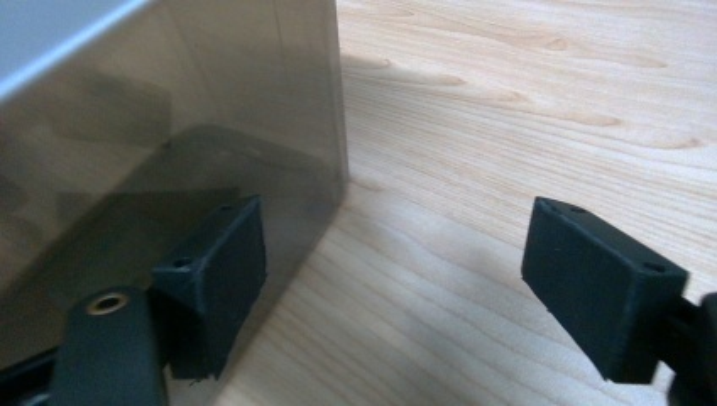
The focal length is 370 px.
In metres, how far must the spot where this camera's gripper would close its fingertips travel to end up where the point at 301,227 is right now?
0.054

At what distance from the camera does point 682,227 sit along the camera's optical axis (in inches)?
5.86

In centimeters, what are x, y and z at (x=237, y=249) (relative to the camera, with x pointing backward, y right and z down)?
(-8.1, -2.6, 1.0)

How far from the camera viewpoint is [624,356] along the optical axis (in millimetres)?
69

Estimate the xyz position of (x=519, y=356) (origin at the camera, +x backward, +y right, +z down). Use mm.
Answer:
(-128, 57, 54)

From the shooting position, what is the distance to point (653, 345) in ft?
0.223

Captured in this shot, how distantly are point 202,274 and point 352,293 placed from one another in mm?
91

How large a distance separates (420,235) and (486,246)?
28mm

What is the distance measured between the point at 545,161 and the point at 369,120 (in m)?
0.094

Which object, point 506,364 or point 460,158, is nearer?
point 506,364

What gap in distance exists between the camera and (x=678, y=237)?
0.481 feet

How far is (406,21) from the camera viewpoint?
0.270m

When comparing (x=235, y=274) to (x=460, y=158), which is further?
(x=460, y=158)

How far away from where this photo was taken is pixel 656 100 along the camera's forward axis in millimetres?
192

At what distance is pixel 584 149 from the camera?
0.587 ft

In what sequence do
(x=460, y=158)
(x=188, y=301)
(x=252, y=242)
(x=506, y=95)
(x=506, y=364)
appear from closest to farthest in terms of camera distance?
(x=188, y=301), (x=252, y=242), (x=506, y=364), (x=460, y=158), (x=506, y=95)

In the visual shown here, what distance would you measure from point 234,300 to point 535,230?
0.076m

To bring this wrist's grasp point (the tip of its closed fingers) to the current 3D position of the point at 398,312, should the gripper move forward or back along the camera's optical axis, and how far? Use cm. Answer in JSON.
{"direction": "forward", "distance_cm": 3.0}

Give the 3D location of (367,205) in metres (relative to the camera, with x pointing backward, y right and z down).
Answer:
(-0.175, 0.005, 0.001)

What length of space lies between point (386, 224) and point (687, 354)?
4.54 inches

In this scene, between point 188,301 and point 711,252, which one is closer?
point 188,301

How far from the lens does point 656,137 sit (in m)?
0.178

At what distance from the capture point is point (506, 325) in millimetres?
135

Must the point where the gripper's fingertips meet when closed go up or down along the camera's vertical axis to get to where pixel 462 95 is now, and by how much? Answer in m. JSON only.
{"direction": "up", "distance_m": 0.069}

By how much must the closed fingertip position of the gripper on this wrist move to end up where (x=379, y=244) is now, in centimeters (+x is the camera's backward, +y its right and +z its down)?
(-4.9, 0.1, 1.2)

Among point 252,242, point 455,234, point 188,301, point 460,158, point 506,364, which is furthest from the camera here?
point 460,158

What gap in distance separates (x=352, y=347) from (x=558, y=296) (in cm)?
7.8
